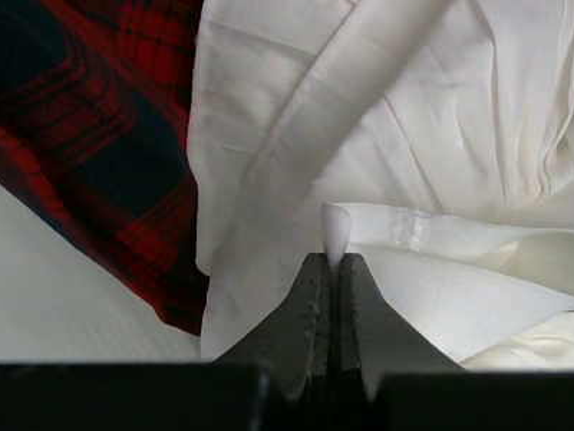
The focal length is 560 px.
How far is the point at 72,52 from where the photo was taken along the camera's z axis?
0.154 metres

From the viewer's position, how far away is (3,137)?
0.151 meters

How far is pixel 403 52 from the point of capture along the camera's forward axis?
233mm

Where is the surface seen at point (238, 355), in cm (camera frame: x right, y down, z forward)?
(-0.7, 2.0, 8.4)

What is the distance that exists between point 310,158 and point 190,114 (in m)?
0.056

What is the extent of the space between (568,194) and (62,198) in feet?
0.634

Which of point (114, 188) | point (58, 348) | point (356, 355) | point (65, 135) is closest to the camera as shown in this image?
point (356, 355)

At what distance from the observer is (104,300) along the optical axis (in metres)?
0.290

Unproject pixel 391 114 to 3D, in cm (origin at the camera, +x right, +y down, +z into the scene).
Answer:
(4.1, -4.0, 21.9)

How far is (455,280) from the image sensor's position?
194 millimetres

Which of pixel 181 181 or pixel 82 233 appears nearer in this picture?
pixel 82 233

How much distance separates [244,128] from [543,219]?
5.15 inches

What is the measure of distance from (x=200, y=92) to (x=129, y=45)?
1.45 inches

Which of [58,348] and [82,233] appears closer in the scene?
[82,233]

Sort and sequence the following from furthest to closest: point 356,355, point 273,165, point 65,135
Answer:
1. point 273,165
2. point 65,135
3. point 356,355

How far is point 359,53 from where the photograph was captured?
0.774 ft

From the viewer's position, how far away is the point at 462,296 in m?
0.193

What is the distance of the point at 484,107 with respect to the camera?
21.6 cm

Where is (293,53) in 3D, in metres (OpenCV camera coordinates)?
(0.003, -0.070, 0.243)

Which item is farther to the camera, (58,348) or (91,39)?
(58,348)

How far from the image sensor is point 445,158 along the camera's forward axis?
219mm

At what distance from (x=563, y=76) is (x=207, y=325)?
184 millimetres

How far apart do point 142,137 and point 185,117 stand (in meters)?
0.047
